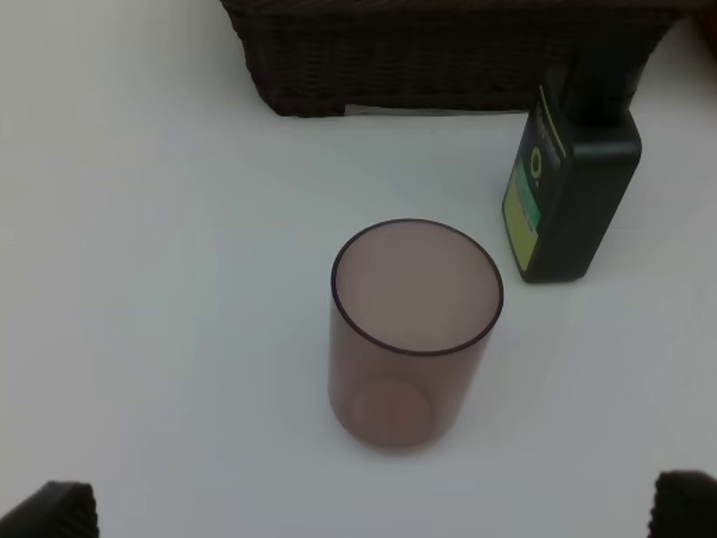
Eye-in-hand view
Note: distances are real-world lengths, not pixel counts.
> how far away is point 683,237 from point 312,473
274 millimetres
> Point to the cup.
415,333
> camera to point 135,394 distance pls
412 millimetres
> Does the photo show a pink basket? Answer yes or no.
no
